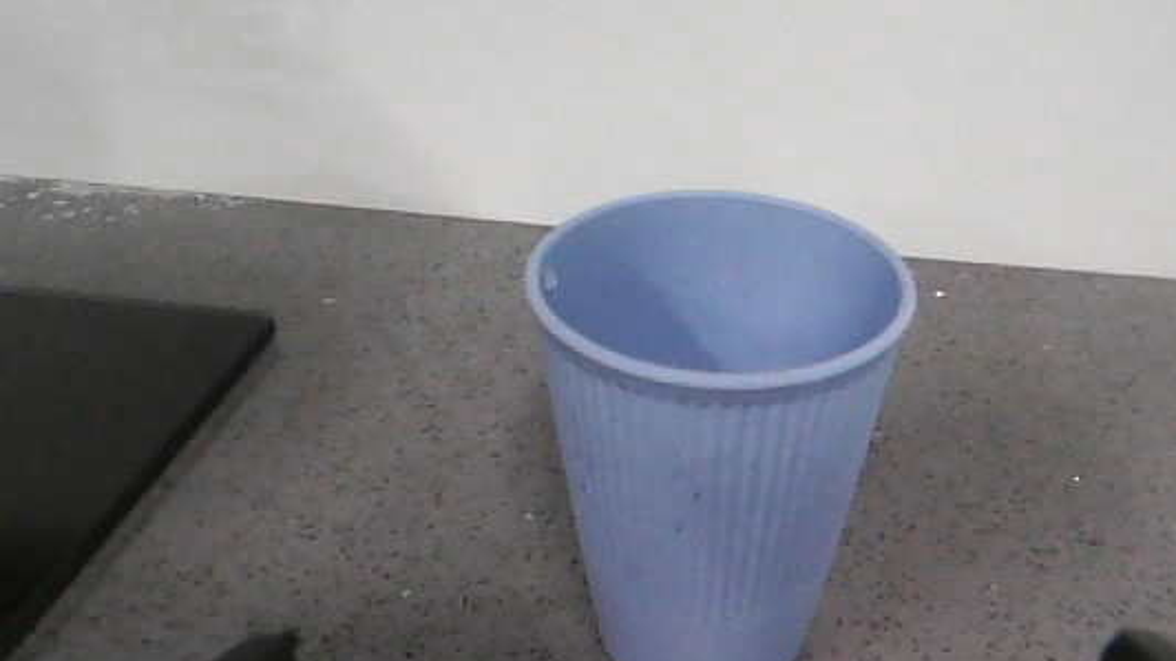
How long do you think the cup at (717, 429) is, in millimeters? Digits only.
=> 117
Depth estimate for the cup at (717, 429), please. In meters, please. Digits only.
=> 0.205
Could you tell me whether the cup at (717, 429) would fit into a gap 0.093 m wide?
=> Yes
